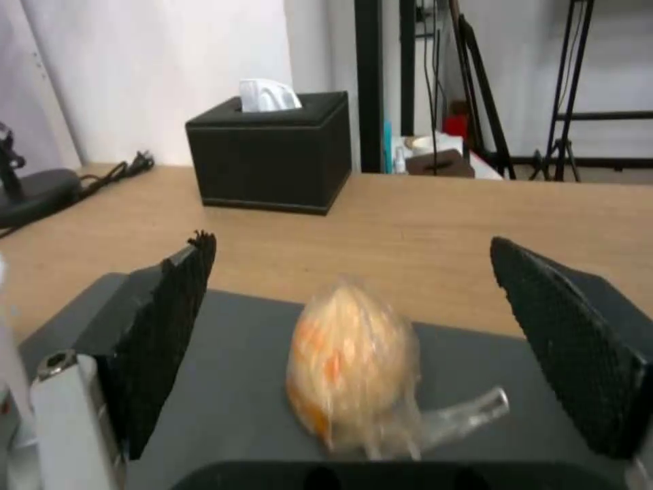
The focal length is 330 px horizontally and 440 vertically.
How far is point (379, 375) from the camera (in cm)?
19.3
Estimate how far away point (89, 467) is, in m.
0.056
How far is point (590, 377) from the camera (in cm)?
7.8
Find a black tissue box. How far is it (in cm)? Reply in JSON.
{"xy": [282, 160], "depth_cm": 41.4}
